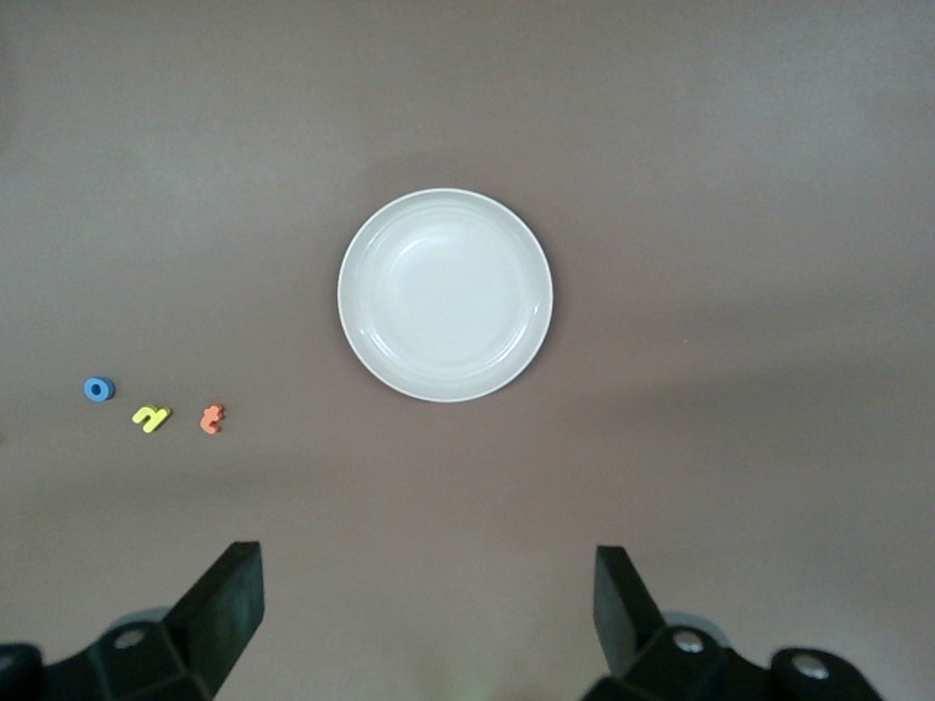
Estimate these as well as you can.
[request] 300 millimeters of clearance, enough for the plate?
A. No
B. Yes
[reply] B
